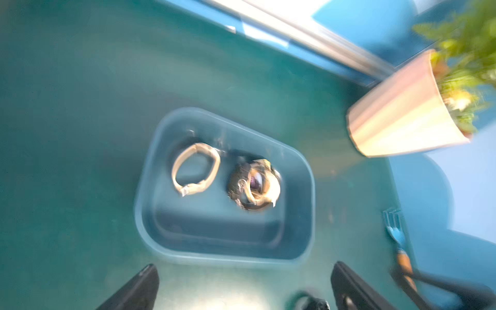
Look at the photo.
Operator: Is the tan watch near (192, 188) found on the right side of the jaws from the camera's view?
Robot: no
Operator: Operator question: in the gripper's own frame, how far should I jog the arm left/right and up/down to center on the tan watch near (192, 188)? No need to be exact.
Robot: left: 7 centimetres, then down: 5 centimetres
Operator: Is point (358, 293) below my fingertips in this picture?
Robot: yes
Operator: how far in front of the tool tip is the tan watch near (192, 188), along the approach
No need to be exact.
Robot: about 14 centimetres
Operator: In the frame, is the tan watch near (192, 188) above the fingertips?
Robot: yes
